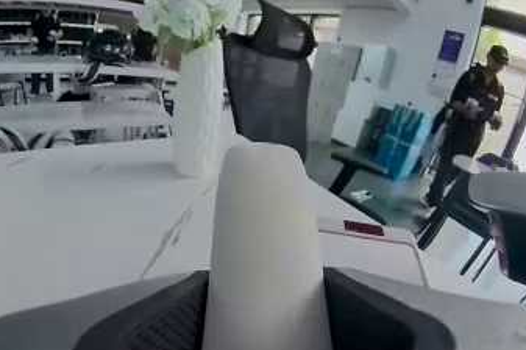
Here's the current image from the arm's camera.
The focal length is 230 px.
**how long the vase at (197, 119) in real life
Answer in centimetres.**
~18.2 cm

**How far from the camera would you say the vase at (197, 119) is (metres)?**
~0.309 m

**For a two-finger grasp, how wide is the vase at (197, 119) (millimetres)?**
~64 mm

